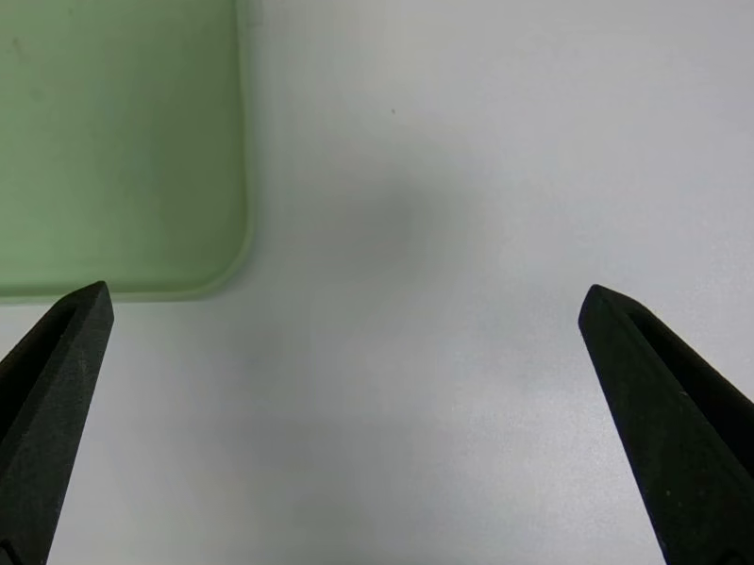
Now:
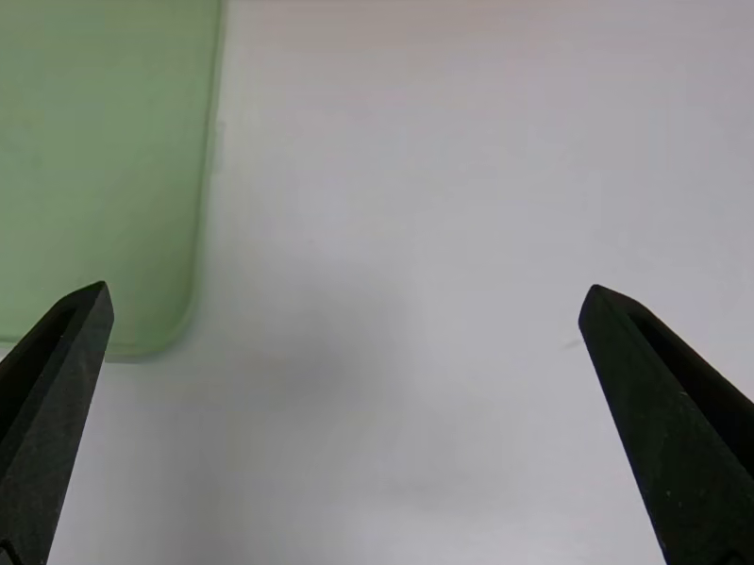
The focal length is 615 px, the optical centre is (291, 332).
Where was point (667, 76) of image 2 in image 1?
out of view
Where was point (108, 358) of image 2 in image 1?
[163, 297]
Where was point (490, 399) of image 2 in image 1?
[657, 307]
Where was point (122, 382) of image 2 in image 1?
[176, 320]
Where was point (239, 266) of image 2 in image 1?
[304, 159]
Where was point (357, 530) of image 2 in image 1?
[484, 474]
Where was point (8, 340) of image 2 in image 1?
[44, 285]
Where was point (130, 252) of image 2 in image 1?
[162, 157]
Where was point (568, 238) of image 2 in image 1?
out of view
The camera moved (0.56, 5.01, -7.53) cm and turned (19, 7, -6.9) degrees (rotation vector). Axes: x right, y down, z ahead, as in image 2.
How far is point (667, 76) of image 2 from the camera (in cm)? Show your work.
Match in image 1: out of view, so can't triangulate
Depth by eye: about 34.0 cm
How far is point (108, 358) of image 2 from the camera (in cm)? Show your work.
Match in image 1: (163, 297)
Lens distortion: small
Corrected for the turn = (163, 297) rotated by (-19, -7, 6.9) degrees = (69, 486)
Disparity in y = 486 - 358 = 128 px
Pixels from centre = 486 - 332 = 154 px
Depth = (focal length * move down - pixels from centre * move ahead) / disparity = (615 * 5.01 - 154 * (-7.53)) / 128 = (3081.15 - (-1159.62)) / 128 = 4240.77 / 128 = 33.1 cm
